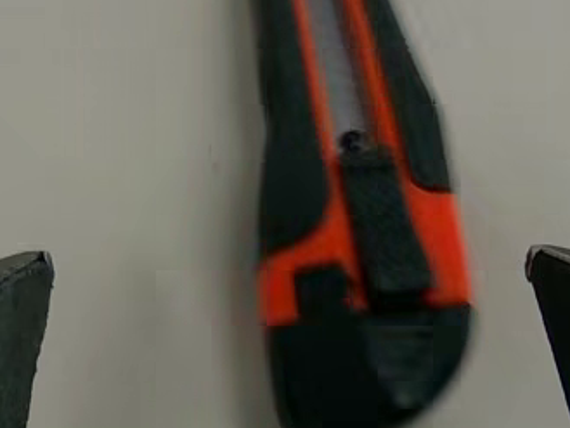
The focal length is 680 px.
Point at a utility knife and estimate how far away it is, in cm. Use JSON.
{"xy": [347, 226], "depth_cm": 12.6}
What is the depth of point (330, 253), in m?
0.124
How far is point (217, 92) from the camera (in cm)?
16.3
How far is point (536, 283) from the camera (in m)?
0.099
